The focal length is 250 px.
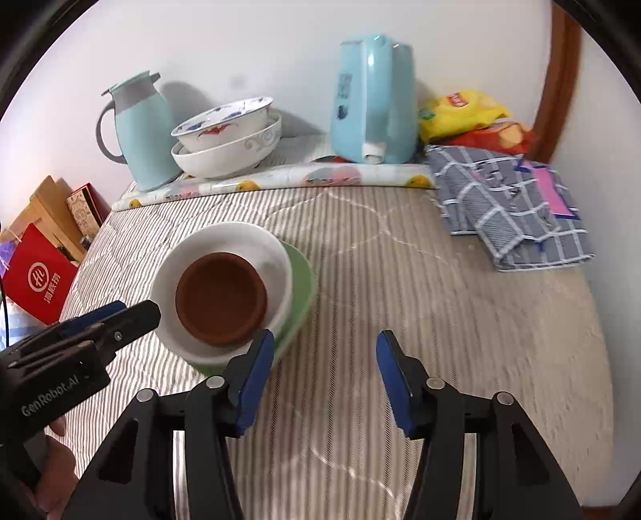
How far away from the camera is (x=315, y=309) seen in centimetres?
23.6

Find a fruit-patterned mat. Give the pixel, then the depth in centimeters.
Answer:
[281, 176], 32.4 centimeters

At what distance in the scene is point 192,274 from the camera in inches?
6.91

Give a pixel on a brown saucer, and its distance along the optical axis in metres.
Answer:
[221, 298], 0.182 metres

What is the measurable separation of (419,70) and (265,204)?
1.272ft

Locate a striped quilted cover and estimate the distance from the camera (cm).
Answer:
(381, 280), 24.9 cm

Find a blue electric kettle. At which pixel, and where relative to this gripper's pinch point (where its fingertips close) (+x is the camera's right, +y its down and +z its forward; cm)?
[373,100], offset (5.2, -22.8, 9.3)

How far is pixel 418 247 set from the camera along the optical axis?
271 millimetres

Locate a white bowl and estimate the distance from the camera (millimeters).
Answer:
[277, 256], 185 millimeters

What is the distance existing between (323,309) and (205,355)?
0.118m

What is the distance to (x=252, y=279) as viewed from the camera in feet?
0.603

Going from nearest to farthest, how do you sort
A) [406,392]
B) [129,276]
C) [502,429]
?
1. [502,429]
2. [406,392]
3. [129,276]

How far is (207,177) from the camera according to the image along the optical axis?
0.331 metres

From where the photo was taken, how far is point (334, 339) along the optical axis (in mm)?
218

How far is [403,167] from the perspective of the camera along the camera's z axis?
31.0 centimetres

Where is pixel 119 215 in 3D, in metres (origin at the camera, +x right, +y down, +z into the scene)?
(-0.417, -0.115, 0.361)

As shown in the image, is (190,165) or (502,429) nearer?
(502,429)

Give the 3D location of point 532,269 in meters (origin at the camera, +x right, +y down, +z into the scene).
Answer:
(0.273, -0.004, 0.242)

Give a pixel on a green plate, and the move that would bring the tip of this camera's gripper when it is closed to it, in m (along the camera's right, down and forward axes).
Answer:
(303, 280), offset (-0.019, -0.030, 0.075)

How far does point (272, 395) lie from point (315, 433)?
49 mm

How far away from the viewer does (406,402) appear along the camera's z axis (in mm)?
72

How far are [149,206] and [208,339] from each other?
14.00 inches

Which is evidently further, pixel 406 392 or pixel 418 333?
pixel 418 333
